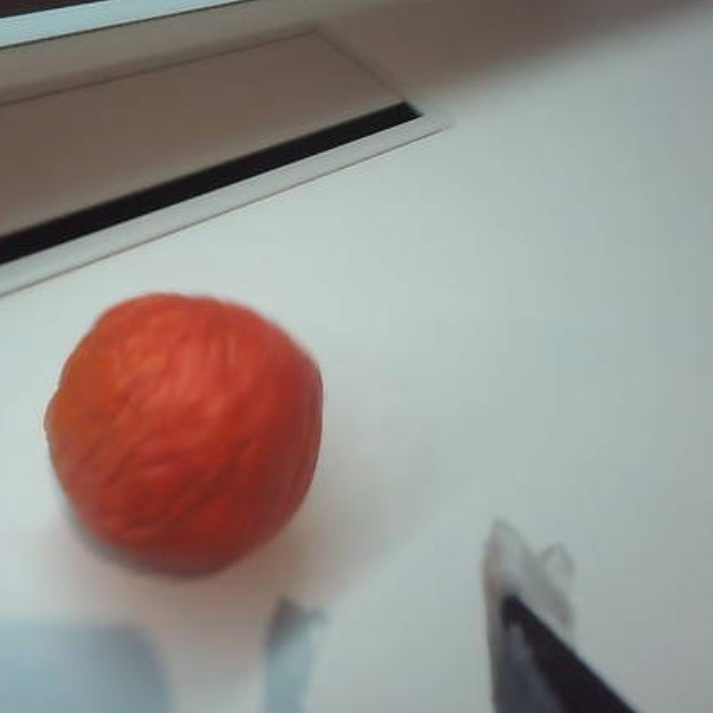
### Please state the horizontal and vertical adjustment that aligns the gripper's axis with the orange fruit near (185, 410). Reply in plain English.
The sideways and vertical offset from the gripper's axis to the orange fruit near (185, 410) is 0.9 centimeters to the left and 2.5 centimeters down.

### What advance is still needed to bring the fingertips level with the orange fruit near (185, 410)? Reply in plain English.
The fingertips would come level with the orange fruit near (185, 410) after a forward move of 7.6 centimeters.

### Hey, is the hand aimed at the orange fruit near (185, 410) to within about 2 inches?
Yep

